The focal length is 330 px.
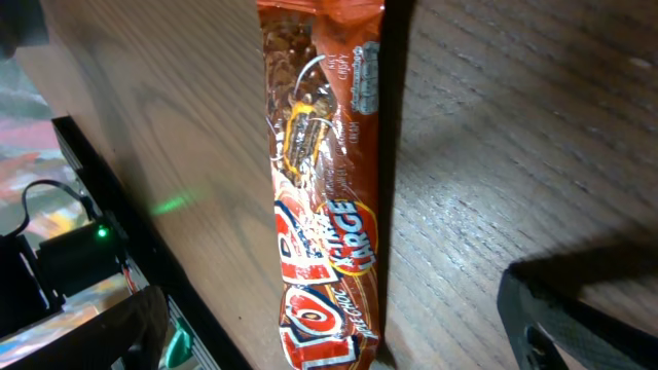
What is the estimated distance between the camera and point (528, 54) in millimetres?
73

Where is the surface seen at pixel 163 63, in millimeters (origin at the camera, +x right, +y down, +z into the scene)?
(-95, -71, 194)

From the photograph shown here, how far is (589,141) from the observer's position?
0.071m

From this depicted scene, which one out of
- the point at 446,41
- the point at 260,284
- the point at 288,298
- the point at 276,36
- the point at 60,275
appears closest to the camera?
the point at 446,41

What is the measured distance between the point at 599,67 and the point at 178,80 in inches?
7.48

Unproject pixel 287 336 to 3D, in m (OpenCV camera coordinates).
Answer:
(-0.017, 0.066, 0.144)

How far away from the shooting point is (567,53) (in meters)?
0.068

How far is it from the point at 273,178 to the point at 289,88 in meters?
0.033

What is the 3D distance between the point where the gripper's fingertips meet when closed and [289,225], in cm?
3.9

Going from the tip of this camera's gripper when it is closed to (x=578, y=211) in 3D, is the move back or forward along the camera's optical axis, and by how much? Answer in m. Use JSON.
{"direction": "back", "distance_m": 0.018}

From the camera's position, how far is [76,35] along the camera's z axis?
292 mm

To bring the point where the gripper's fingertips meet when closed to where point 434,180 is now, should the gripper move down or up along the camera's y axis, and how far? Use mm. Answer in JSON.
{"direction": "up", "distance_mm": 36}

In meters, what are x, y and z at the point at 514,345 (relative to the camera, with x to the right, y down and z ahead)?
(0.050, 0.043, 0.087)

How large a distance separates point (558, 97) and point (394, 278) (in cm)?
8.1

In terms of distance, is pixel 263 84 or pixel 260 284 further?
pixel 260 284

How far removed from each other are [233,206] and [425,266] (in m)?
0.123

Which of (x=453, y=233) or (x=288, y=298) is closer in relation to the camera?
(x=453, y=233)

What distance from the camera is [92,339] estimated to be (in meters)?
0.065

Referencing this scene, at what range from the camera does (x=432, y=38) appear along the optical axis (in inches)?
3.37

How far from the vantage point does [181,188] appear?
248mm

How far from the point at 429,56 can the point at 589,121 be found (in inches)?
1.56

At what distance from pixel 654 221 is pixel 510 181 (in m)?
0.028

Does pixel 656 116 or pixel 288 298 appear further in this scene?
pixel 288 298

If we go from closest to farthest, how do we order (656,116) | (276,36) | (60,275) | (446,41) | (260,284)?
(656,116) < (446,41) < (276,36) < (260,284) < (60,275)

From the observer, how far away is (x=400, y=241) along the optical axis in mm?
118

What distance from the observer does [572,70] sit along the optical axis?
69mm

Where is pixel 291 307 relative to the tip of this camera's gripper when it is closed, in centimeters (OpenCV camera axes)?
(-1.4, 1.7, 4.5)
